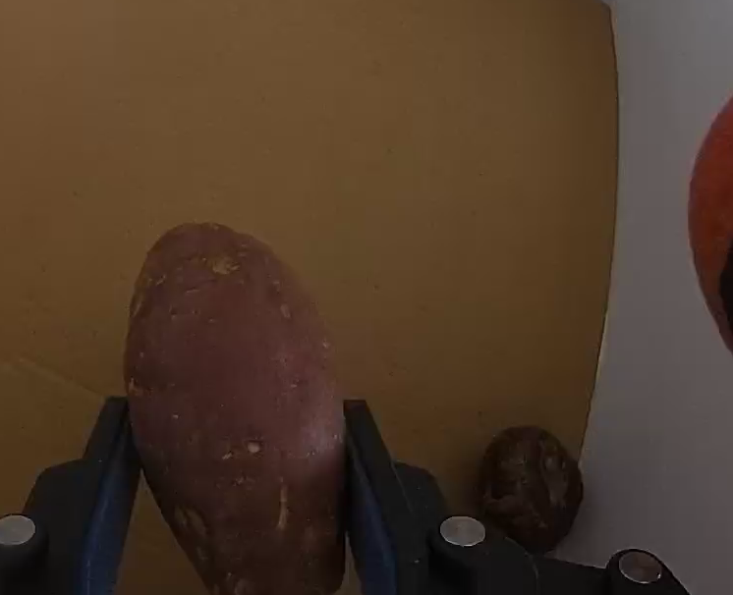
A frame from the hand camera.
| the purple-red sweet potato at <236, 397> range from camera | 98 millimetres. |
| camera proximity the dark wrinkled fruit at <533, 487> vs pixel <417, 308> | The dark wrinkled fruit at <533, 487>. |
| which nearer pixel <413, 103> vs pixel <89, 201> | Pixel <89, 201>. |
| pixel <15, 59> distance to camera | 169 millimetres. |
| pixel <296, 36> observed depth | 216 millimetres. |
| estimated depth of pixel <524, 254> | 227 millimetres. |
